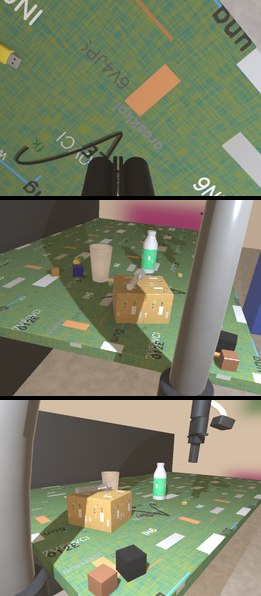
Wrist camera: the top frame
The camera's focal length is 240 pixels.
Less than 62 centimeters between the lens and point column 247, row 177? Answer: yes
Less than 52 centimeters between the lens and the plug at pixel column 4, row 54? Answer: yes
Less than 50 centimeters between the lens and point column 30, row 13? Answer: yes
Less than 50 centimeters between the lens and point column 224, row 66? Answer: yes
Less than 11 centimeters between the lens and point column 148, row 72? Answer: no
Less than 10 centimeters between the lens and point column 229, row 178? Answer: no
